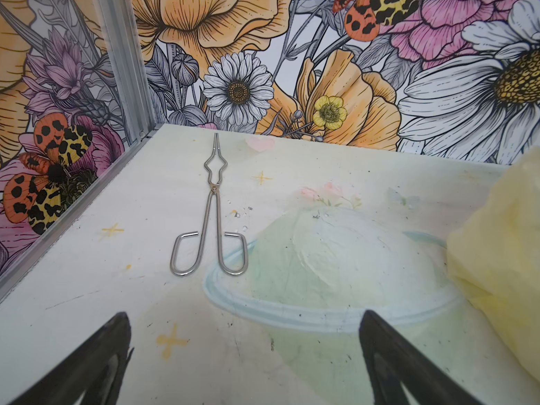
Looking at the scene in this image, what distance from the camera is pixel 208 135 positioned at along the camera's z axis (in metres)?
0.406

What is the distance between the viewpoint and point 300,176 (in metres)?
0.350

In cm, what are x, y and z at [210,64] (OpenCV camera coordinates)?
(-10.4, -22.4, 38.7)

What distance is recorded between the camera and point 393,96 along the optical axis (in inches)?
15.88

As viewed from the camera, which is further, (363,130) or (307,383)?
(363,130)

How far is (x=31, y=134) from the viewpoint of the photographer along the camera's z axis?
24.3 centimetres

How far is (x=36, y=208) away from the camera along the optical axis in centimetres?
26.4

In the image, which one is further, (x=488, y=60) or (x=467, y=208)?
(x=488, y=60)

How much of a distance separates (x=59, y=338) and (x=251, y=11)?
1.402 ft

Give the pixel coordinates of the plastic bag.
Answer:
[526, 245]

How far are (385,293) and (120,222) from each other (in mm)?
284

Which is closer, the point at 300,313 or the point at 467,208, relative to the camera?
the point at 300,313

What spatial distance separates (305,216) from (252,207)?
0.067 metres

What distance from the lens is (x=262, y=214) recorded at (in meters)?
0.286

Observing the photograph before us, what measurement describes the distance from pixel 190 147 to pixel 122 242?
0.190 m

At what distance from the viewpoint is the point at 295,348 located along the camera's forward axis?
189mm

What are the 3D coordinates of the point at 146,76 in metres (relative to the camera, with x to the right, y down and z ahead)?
(-0.231, -0.219, 0.403)

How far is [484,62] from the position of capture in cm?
36.8
